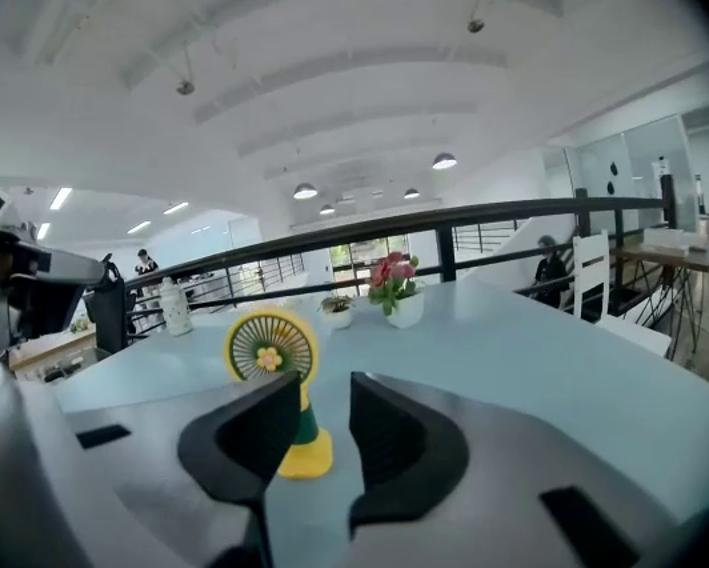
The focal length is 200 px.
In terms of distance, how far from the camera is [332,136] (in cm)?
388.2

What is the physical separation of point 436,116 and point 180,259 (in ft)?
25.977

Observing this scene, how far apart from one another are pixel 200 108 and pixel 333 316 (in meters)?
3.972

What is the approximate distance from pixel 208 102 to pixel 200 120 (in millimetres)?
488

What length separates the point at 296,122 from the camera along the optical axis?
3.200m

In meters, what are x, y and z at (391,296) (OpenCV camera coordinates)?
(0.068, 0.024, 0.375)

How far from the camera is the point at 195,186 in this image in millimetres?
2771

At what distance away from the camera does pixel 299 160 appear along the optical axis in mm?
4491

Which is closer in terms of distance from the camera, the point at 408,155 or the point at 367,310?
the point at 367,310

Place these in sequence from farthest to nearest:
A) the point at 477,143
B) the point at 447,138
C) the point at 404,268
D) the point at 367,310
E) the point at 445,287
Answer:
the point at 447,138 → the point at 477,143 → the point at 445,287 → the point at 367,310 → the point at 404,268

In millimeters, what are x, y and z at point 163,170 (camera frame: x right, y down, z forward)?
(-2947, -1772, 2033)

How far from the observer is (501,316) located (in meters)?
0.391

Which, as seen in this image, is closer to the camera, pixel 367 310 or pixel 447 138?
pixel 367 310

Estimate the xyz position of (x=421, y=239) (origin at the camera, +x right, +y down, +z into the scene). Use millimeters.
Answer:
(2314, -1496, 6688)

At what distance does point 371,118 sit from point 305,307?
4571 mm

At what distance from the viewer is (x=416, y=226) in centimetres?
76.5

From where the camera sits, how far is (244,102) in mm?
2242

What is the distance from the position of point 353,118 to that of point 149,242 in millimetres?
7151

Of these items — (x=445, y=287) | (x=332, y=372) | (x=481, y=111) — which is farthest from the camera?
(x=481, y=111)

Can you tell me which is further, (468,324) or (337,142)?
(337,142)

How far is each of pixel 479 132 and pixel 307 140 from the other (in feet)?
13.218

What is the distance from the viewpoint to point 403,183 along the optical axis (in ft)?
19.357

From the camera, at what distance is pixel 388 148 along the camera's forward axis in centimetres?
466.3
